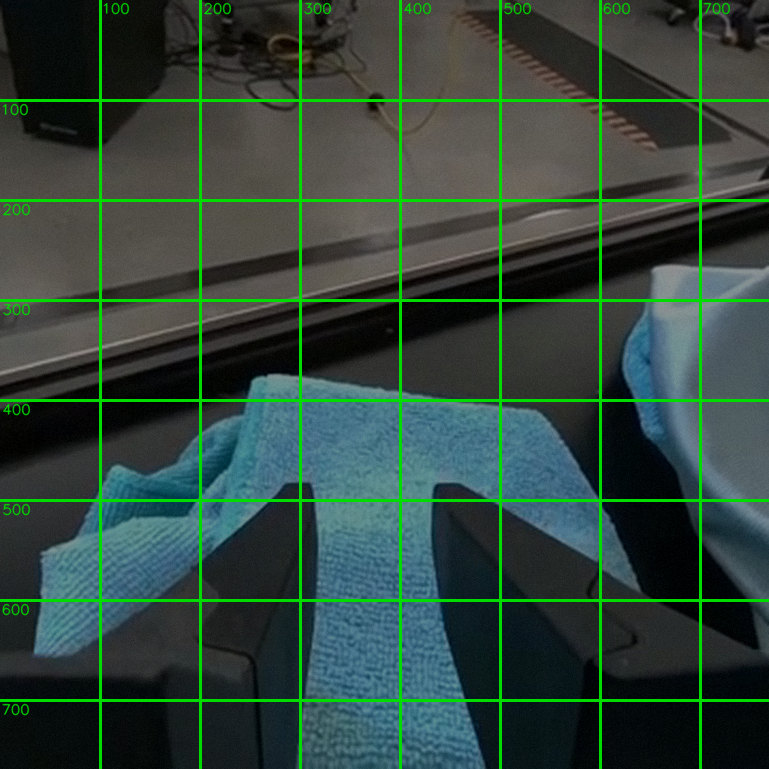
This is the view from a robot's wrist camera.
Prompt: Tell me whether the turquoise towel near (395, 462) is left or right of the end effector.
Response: Right

